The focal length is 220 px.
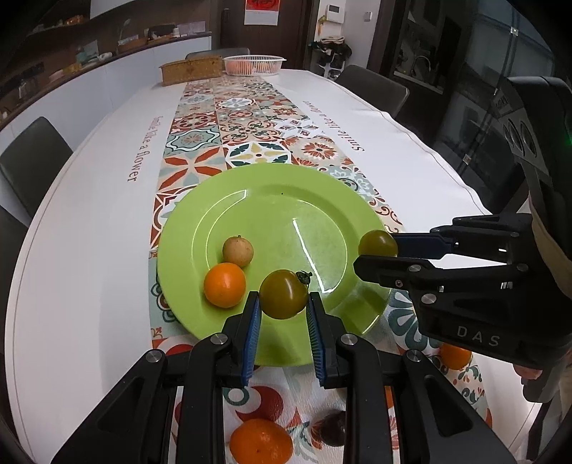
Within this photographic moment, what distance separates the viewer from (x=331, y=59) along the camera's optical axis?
1.435 meters

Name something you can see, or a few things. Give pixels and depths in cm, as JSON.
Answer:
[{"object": "glossy lime-green plate", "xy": [286, 200], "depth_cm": 24.1}, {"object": "round olive-green tomato", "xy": [283, 293], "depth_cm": 10.9}]

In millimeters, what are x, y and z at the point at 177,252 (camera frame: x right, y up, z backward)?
(-92, -9, -177)

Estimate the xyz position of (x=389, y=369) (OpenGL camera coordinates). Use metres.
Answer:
(0.038, -0.046, -0.063)

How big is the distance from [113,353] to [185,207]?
0.159 metres

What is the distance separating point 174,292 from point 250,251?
71mm

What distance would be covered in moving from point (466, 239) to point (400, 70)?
2368 mm

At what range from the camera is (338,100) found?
1.779 ft

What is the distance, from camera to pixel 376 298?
166 mm

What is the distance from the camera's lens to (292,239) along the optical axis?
21.1 centimetres

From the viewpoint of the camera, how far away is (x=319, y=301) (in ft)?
0.364

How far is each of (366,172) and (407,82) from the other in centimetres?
209.5

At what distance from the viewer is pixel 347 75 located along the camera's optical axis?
65.9cm

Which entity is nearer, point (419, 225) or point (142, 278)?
point (142, 278)

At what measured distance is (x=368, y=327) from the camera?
0.149m

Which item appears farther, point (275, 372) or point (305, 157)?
point (305, 157)

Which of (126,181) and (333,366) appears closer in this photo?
(333,366)

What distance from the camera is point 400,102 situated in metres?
0.492
